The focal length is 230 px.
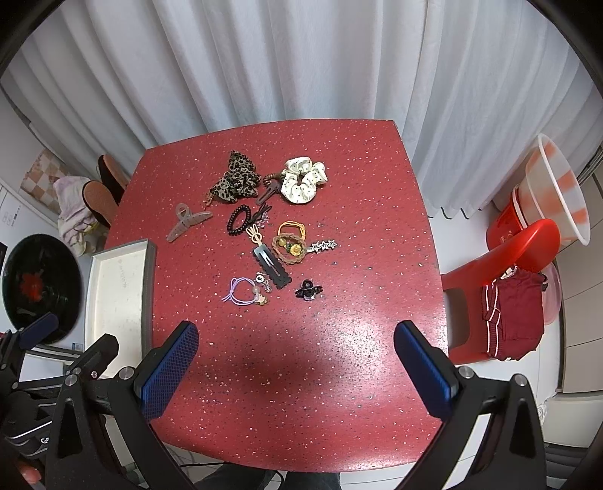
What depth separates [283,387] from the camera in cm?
31.3

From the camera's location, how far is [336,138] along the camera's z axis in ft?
1.622

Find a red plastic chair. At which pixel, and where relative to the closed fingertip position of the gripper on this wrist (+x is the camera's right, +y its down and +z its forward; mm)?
(484,269), offset (610, 1, 440)

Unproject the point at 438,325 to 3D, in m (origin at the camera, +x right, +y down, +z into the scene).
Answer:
(0.234, 0.112, 0.319)

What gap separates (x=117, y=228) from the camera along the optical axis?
474mm

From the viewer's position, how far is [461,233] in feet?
3.180

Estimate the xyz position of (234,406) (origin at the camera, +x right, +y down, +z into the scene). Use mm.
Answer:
(-96, 237, 305)

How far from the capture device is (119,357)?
1.131 feet

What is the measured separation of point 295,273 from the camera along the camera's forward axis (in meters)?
0.380

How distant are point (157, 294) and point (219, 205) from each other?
0.717 ft

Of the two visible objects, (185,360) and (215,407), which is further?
(215,407)

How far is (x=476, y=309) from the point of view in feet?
1.907

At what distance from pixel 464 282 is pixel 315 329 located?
0.673 meters

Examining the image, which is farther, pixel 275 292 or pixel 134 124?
pixel 134 124

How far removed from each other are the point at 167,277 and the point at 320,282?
0.291 meters

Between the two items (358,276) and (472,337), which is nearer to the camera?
(358,276)

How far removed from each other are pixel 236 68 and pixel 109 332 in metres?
0.695

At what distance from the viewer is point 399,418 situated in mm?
271

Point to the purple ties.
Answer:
(241, 292)
